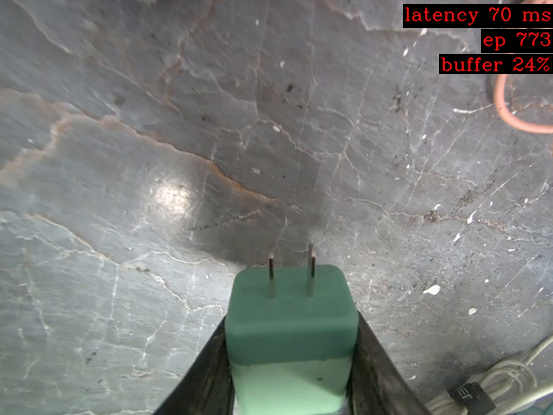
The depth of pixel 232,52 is 8.3 centimeters.
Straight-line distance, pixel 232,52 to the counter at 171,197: 5.8 centimeters.
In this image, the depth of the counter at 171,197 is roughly 10.1 centimeters.
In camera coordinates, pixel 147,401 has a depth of 14.7 centimeters.
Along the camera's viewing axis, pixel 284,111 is 9.3 centimeters out.
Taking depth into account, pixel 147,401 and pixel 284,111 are 17.2 centimeters apart.
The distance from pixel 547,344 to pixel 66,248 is 37.3 centimeters.
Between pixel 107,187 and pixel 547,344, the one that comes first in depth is pixel 107,187.
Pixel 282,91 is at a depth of 9.0 centimeters.
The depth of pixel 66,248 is 10.3 centimeters.
